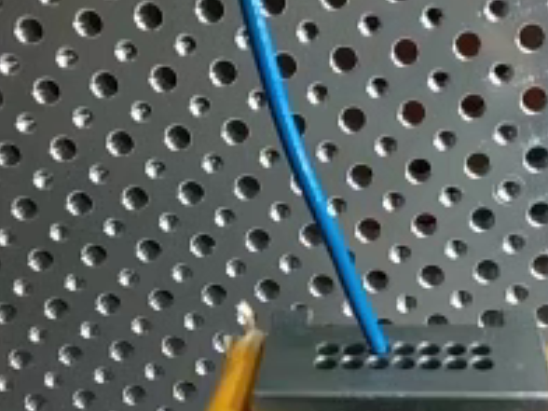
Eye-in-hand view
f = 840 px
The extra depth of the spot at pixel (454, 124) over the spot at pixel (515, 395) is 170 millimeters.
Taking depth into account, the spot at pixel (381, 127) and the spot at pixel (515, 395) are 183 millimeters apart.
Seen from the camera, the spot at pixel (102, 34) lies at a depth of 287 millimeters.
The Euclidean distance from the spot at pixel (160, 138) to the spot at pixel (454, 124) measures 100 millimeters.
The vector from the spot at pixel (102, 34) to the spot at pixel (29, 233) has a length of 79 millimeters.
